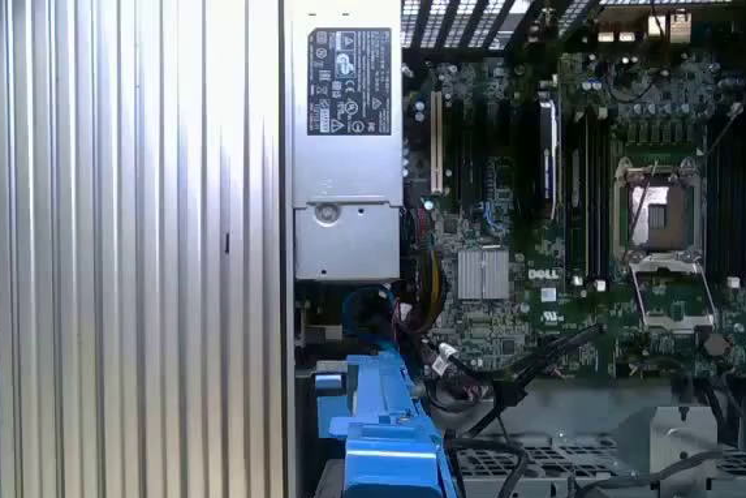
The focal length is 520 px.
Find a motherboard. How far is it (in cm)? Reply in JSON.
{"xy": [573, 192], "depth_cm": 43.1}
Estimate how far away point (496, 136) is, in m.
0.44
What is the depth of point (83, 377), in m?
0.48
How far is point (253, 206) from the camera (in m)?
0.47
